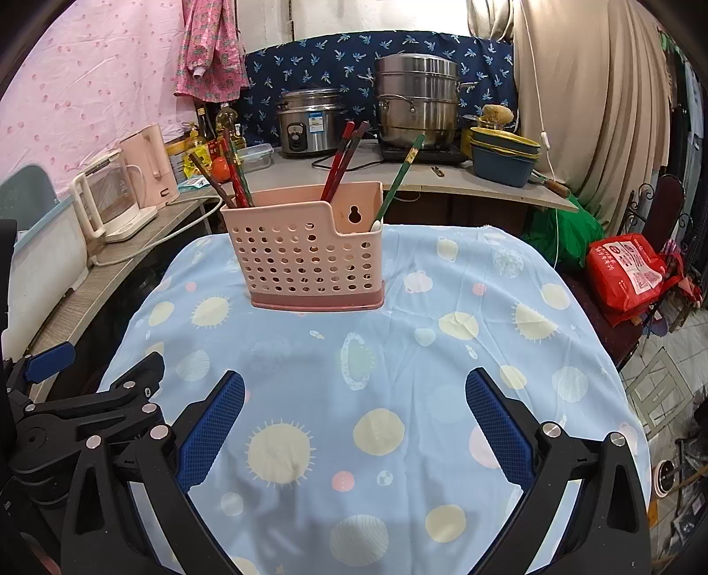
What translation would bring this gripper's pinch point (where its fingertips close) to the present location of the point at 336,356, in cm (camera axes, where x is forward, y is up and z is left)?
(16.8, -2.8, 2.3)

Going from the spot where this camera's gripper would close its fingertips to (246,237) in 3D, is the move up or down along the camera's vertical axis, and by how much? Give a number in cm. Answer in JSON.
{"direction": "up", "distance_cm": 10.7}

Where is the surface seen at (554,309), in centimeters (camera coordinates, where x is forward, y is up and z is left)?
(31.3, -1.7, -28.0)

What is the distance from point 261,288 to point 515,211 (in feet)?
2.590

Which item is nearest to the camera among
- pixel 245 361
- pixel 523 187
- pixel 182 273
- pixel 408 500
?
pixel 408 500

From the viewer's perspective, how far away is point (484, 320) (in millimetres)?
317

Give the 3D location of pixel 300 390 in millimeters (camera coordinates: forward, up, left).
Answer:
(268, -95, 57)

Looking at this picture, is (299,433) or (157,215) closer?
(299,433)

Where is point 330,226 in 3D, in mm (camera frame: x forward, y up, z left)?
(277, 74, 26)

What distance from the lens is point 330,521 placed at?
168 mm

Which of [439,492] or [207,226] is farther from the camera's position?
[207,226]

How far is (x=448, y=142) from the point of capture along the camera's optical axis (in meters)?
0.757

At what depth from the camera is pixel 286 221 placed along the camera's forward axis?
27.6cm

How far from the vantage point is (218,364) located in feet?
0.963

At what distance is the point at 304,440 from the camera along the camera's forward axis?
226mm

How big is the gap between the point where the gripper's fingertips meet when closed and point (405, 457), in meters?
0.136

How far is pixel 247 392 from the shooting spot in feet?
0.873

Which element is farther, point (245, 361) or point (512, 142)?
point (512, 142)

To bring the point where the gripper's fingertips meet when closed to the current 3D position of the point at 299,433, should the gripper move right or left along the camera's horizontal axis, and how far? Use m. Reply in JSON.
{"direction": "left", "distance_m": 0.054}

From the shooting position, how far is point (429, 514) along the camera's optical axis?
0.543 feet

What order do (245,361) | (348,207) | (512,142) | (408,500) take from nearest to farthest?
1. (408,500)
2. (245,361)
3. (348,207)
4. (512,142)

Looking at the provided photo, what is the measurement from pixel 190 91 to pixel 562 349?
135.8 centimetres

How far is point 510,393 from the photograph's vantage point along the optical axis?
23.0 centimetres

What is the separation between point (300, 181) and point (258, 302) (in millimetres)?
451

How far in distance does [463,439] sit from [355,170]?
72.5cm

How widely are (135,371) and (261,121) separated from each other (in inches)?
52.04

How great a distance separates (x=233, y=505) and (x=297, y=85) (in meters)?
1.331
